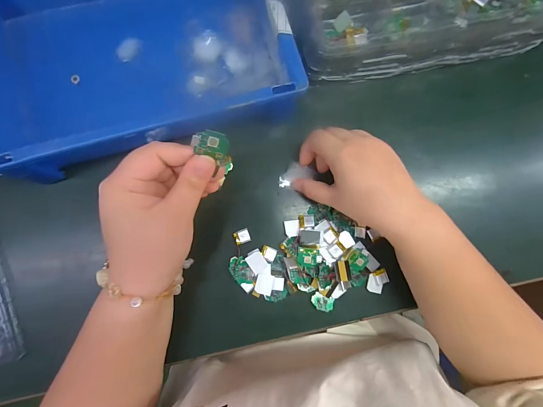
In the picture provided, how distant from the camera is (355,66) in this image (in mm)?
309

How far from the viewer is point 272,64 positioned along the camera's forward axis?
323 mm

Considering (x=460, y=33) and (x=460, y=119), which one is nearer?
(x=460, y=33)

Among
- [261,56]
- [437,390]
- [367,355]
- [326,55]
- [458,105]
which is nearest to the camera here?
[437,390]

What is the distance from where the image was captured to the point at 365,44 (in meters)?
0.299

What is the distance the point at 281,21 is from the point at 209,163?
0.174 m

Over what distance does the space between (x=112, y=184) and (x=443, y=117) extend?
0.391 meters

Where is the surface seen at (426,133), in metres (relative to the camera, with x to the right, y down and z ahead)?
(0.204, -0.092, 0.376)

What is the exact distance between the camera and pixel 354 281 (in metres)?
0.322

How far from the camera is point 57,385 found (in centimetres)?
23.7

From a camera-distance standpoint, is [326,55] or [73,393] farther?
[326,55]

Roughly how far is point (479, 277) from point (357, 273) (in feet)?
0.372

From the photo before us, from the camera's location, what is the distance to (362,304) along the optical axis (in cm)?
38.4

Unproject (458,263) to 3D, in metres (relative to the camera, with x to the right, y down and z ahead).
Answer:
(0.156, 0.050, 0.237)

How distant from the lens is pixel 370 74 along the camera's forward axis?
325mm

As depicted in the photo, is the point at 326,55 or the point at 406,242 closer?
the point at 406,242

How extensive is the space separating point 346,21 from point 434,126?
178mm

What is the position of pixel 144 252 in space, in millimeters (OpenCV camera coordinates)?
(-91, 35, 205)

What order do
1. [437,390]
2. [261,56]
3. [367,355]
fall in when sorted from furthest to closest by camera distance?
[261,56] → [367,355] → [437,390]

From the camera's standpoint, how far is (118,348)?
0.733ft

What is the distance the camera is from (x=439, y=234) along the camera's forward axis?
240mm

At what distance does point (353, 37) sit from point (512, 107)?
24.8 cm

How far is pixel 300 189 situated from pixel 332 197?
0.042m
